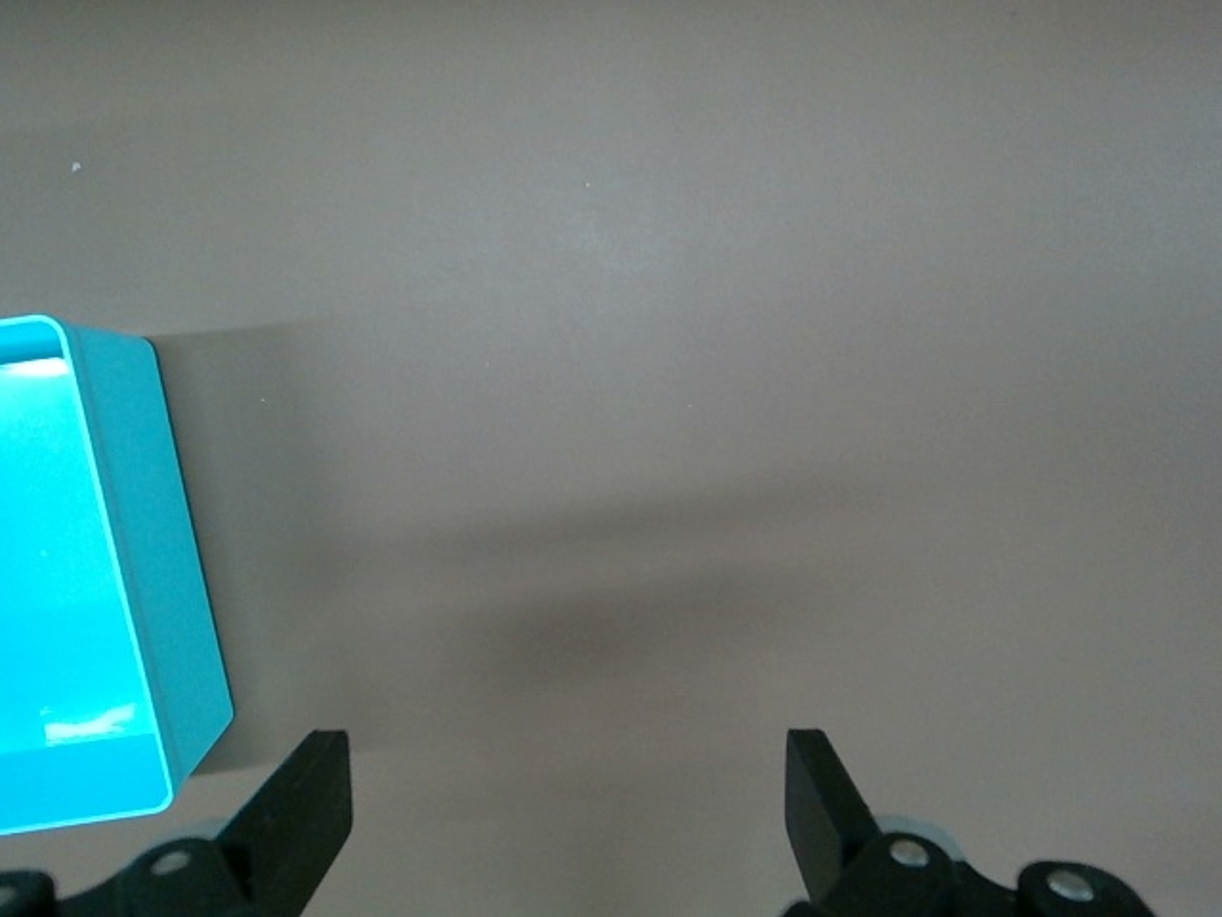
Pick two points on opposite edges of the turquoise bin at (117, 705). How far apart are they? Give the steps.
Physical size ≈ 32.4 cm
Edges: (116, 335), (116, 816)
Apparent size = 816 − 335 = 481 px
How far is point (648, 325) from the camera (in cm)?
53.6
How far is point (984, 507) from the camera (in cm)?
55.9
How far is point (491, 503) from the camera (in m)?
0.554
